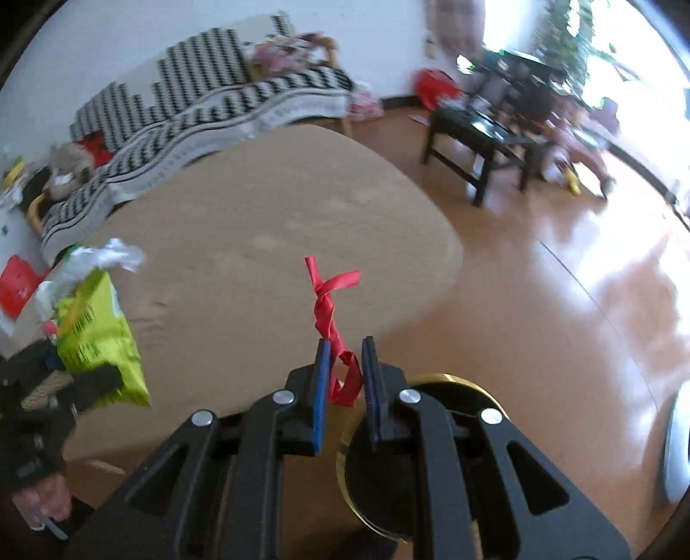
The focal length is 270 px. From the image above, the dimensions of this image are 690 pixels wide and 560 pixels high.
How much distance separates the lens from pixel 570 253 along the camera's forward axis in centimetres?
73.4

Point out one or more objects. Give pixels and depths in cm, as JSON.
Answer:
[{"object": "twisted red wrapper", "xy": [331, 310], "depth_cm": 13.8}, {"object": "tan bench", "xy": [259, 223], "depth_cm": 29.1}, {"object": "gold-rimmed bin", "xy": [432, 383], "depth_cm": 33.7}]

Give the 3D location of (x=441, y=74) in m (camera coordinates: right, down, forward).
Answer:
(0.760, -1.663, 1.529)

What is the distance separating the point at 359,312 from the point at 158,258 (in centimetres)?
27.9

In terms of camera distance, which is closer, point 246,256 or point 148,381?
point 148,381

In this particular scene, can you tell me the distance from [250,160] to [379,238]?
0.313 meters

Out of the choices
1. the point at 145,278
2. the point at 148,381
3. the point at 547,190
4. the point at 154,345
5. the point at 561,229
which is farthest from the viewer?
the point at 547,190

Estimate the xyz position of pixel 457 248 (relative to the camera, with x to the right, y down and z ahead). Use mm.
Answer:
(106, -32, 237)

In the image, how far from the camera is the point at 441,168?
1.120m

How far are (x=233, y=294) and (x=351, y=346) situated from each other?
12.2 centimetres

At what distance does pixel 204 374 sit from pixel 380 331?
0.148 meters

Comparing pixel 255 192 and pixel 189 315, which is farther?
pixel 255 192

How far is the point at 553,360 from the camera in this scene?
0.538 m

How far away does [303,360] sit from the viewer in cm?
18.7

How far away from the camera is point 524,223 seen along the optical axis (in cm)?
84.8

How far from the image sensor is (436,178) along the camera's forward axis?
1.066m

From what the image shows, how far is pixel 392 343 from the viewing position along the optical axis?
65.2 centimetres

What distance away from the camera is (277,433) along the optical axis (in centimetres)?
6.3
